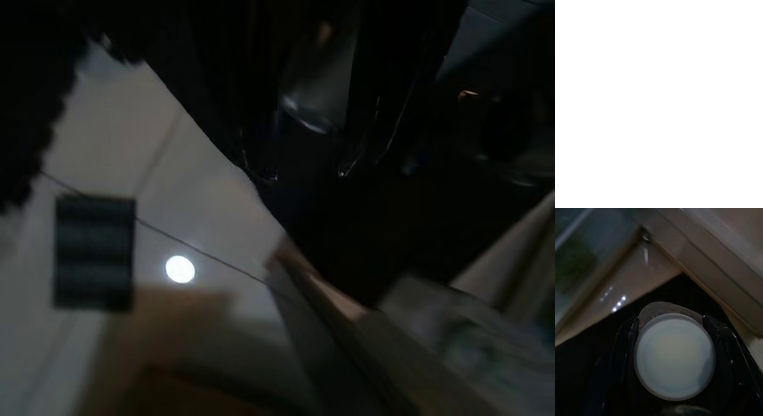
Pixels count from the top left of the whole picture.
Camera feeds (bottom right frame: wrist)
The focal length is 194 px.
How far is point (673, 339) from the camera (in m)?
0.083
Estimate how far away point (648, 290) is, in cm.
65.5
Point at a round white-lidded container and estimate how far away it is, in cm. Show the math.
Position in the image: (674, 356)
Endpoints: (634, 347), (715, 357)
Span in pixels = √((715 − 634)² + (357 − 347)²) = 82 px
Physical span ≈ 3.4 cm
Depth = focal length × physical span ÷ span in pixels = 194 × 3.4 ÷ 82 = 8.0 cm
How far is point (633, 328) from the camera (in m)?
0.089
